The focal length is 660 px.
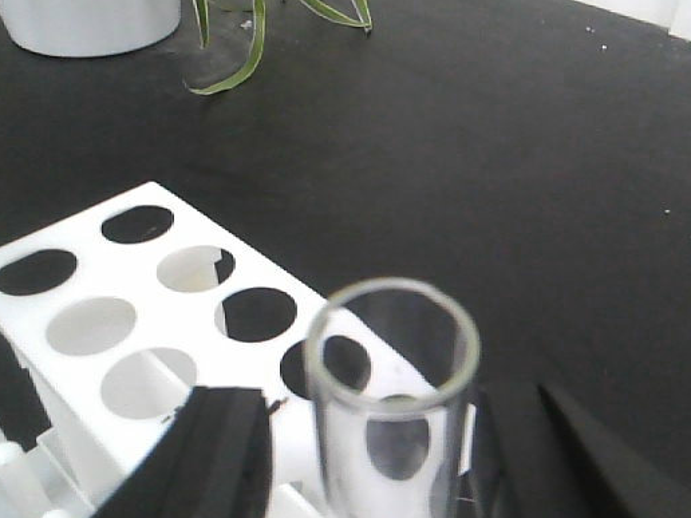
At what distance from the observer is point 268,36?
58.4 centimetres

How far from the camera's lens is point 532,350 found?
310 mm

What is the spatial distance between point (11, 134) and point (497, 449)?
44.4 centimetres

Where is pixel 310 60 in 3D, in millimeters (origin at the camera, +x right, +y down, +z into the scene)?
(-29, -164, 547)

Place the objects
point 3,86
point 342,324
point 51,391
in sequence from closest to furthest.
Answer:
point 342,324 → point 51,391 → point 3,86

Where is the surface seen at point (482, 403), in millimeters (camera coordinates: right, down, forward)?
(22, 24, 107)

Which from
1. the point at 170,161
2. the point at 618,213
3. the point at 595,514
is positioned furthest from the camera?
the point at 170,161

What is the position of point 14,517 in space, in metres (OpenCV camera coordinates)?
(-0.118, 0.092, 0.243)

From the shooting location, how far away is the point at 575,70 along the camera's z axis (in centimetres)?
53.9

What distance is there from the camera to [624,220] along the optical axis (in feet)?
1.270

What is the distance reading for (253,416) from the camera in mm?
102

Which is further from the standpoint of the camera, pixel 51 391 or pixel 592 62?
pixel 592 62

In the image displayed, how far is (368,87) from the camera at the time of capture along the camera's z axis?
512mm

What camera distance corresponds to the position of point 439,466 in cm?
9.9

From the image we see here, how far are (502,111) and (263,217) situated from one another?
0.210 m

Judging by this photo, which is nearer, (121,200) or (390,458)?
(390,458)

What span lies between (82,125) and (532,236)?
309mm

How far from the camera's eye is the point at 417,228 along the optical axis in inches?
14.94

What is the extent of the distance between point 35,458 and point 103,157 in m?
0.226

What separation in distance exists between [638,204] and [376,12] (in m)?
0.341

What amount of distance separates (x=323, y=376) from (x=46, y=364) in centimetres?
11.5

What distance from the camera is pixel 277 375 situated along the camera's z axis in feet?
0.578

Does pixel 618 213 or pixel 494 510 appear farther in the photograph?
pixel 618 213
